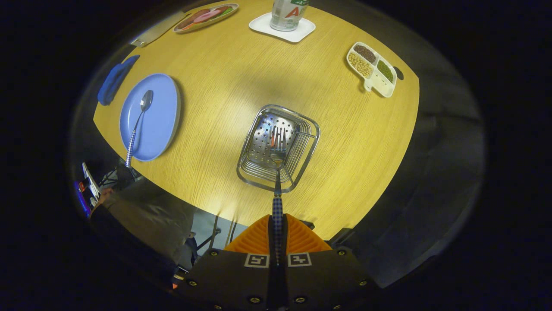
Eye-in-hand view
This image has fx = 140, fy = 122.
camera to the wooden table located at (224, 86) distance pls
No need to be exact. Approx. 8 in.
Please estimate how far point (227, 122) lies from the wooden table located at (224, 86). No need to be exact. Approx. 3 in.
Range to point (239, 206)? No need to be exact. Approx. 11 in.
